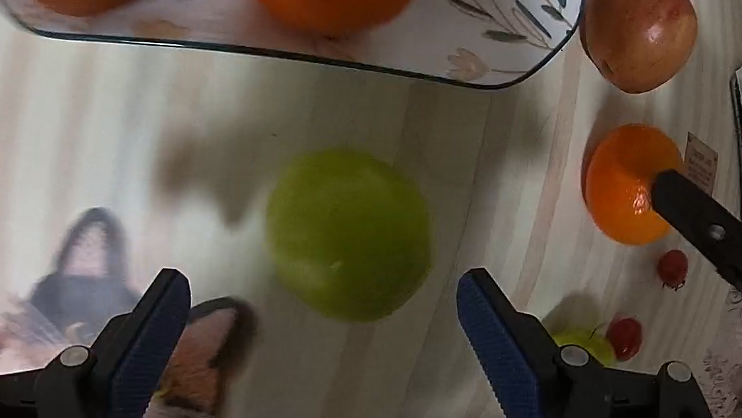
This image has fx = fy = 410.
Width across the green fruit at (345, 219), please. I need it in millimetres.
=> 52mm
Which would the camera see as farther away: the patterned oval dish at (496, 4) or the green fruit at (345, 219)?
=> the patterned oval dish
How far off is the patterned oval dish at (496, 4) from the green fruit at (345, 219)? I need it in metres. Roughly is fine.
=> 0.12m
